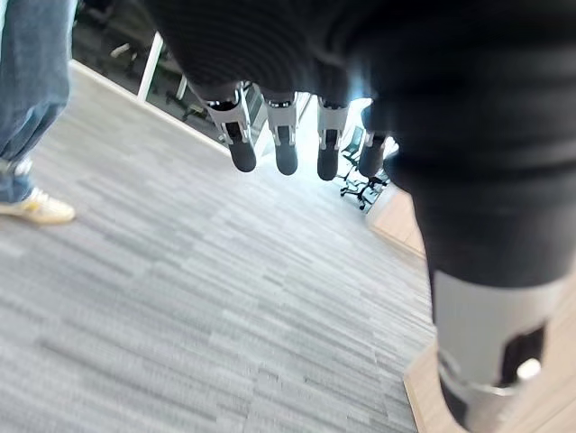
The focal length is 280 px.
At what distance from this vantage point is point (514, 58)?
0.044 m

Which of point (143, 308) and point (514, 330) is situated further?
point (143, 308)

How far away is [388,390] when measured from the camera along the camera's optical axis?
1.022 metres

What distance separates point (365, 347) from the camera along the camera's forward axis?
3.866 ft

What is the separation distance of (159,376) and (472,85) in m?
0.810

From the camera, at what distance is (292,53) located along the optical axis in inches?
2.91

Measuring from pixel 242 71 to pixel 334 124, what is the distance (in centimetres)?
7.8

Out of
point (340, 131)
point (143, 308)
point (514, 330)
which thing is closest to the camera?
point (514, 330)

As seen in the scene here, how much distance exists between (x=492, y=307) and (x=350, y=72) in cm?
6.6

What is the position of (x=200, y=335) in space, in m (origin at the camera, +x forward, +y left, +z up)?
(0.824, 0.258, -0.351)

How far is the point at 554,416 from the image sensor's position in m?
0.610

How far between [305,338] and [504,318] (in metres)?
1.075

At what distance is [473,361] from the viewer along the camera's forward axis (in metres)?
0.074

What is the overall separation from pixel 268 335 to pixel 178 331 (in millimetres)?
305

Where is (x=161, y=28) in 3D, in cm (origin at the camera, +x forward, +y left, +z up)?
(7.5, 3.2, 4.7)

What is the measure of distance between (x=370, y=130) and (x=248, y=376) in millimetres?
861

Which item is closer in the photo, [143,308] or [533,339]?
[533,339]

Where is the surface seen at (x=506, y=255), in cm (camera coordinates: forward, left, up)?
(6.0, -4.7, -0.9)

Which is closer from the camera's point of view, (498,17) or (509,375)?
(498,17)

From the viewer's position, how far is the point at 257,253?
1419mm

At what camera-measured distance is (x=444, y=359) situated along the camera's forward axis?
3.22 inches

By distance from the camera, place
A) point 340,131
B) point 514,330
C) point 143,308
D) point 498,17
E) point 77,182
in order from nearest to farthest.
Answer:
point 498,17 → point 514,330 → point 340,131 → point 143,308 → point 77,182

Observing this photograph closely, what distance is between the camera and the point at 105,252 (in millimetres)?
930
